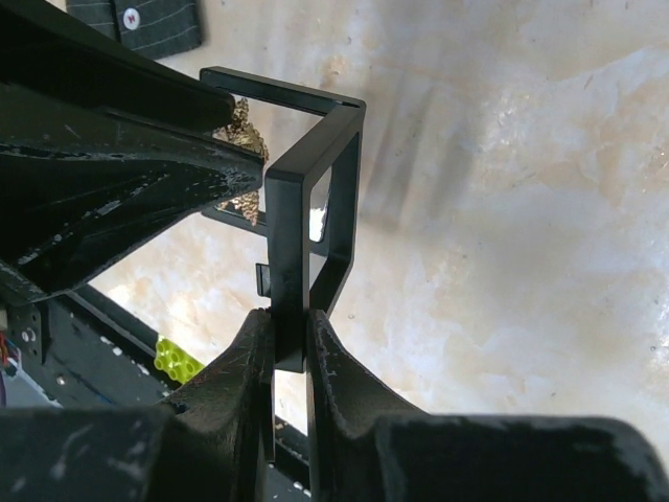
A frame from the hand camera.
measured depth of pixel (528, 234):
19.0 cm.
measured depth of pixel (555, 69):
17.2 cm.
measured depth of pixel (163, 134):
12.3 cm.
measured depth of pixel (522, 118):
18.1 cm.
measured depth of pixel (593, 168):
17.4 cm.
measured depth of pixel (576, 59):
16.8 cm.
